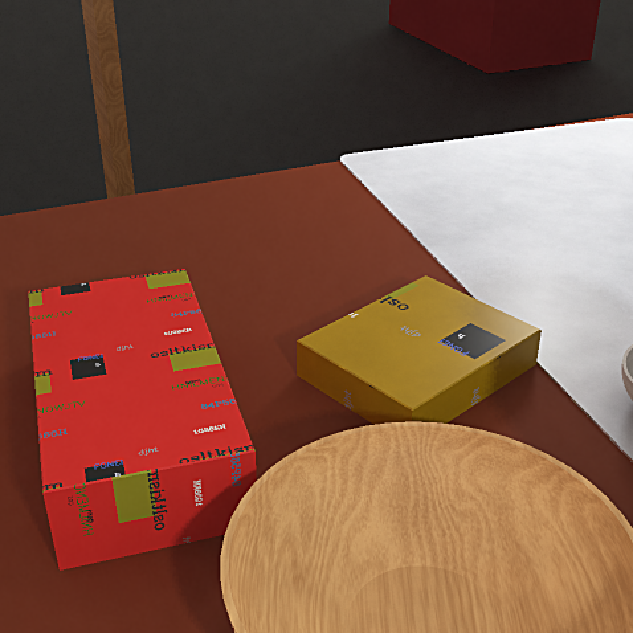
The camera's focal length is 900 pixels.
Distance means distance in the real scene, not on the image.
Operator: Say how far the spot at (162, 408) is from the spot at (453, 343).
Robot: 19.5 cm
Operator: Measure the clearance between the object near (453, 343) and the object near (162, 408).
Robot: 5.7 cm
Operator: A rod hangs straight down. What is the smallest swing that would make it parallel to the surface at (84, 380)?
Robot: 90°
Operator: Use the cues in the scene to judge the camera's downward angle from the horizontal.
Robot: 32°
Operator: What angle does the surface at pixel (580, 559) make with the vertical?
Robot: 48°
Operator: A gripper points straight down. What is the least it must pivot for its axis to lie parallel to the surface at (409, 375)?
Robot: 90°
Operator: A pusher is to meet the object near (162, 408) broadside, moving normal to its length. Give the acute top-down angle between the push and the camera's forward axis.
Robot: 73°
